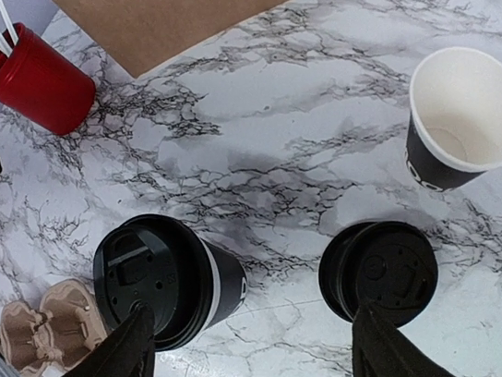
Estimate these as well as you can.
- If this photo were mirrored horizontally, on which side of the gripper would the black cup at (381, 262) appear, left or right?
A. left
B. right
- A.
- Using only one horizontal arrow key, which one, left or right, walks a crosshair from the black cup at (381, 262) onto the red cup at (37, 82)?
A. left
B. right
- A.
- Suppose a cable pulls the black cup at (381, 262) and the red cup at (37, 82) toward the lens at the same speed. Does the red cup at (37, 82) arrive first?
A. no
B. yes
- A.
